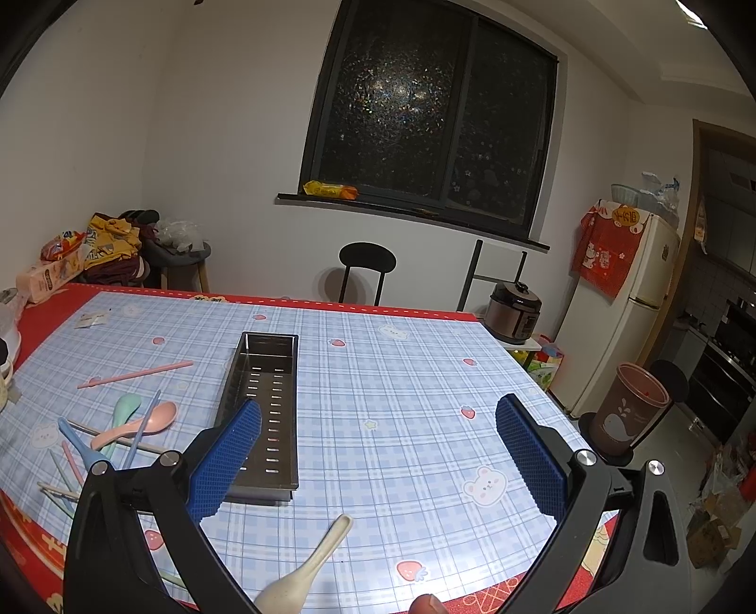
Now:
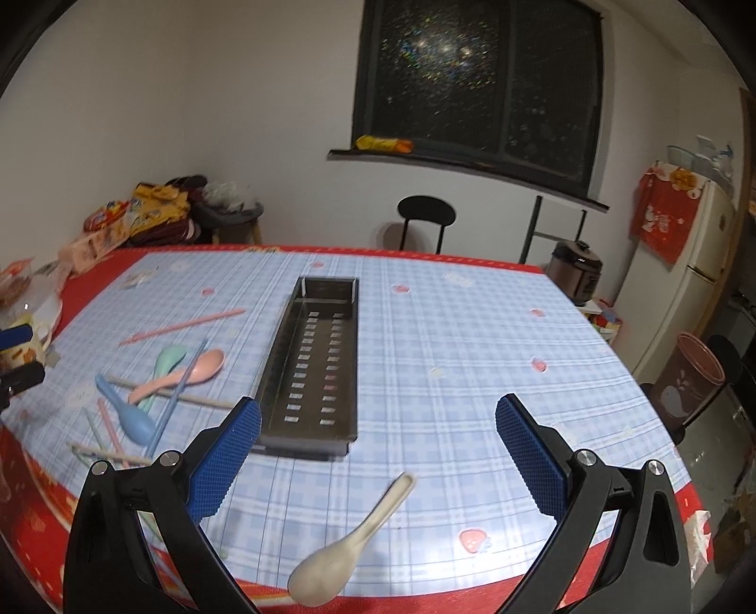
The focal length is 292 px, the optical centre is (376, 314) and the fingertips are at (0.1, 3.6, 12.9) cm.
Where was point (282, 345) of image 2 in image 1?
[228, 399]
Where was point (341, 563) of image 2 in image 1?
[295, 592]
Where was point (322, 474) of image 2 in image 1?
[271, 517]
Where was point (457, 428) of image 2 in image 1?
[389, 475]
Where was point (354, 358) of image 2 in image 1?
[294, 412]
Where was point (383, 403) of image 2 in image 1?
[321, 453]
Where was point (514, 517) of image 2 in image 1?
[446, 550]
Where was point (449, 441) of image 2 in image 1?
[382, 487]
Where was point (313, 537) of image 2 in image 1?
[268, 570]
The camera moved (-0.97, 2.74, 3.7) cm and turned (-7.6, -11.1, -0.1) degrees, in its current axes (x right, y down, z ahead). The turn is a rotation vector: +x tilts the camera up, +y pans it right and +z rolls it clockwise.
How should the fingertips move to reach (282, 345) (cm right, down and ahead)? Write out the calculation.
Same point in image 1: (228, 399)
Lens distortion: too large to triangulate
Estimated depth ≈ 32.7 cm
Right of the camera ≈ -10.9 cm
Down from the camera ≈ 3.7 cm
Offset = (right, down, depth) − fingertips = (-10.9, 3.7, 32.7) − (0.1, 3.6, 12.9) = (-11.0, 0.1, 19.8) cm
Between the fingers? no
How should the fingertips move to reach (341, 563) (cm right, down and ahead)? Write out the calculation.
Same point in image 1: (295, 592)
Lens distortion: too large to triangulate
Estimated depth ≈ 15.5 cm
Right of the camera ≈ -2.6 cm
Down from the camera ≈ 18.5 cm
Offset = (right, down, depth) − fingertips = (-2.6, 18.5, 15.5) − (0.1, 3.6, 12.9) = (-2.7, 14.9, 2.6) cm
Between the fingers? no
